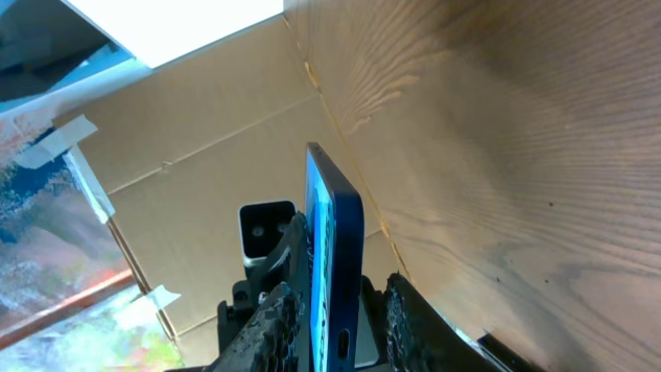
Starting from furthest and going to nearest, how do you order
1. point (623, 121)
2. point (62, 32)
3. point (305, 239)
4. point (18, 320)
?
point (18, 320) > point (62, 32) > point (623, 121) > point (305, 239)

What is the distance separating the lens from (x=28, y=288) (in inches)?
30.56

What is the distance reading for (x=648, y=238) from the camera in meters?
0.191

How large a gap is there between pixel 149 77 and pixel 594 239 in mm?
880

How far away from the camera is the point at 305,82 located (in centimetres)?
83.1

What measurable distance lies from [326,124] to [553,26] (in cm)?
67.1

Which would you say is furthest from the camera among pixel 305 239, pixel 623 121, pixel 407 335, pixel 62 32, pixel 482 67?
pixel 62 32

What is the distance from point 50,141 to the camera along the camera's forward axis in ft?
2.523

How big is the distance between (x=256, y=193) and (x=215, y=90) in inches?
10.50

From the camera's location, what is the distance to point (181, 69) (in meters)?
0.801

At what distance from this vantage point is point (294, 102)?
829 mm

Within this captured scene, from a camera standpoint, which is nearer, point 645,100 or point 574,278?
point 645,100

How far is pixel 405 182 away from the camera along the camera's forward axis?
0.548 m

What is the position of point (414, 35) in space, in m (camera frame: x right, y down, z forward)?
(0.079, -0.143, 0.319)

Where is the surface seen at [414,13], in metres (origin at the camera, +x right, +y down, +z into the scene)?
(0.075, -0.156, 0.302)

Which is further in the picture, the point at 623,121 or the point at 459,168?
the point at 459,168

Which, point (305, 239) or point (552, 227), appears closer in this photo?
point (305, 239)

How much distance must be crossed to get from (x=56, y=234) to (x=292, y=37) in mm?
725

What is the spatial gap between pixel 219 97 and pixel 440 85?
0.626m

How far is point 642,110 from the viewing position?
162 millimetres

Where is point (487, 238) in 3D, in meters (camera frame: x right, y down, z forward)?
(0.173, 0.058, 0.374)

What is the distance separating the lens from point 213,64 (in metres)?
0.809

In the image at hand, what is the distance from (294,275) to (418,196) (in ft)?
1.344
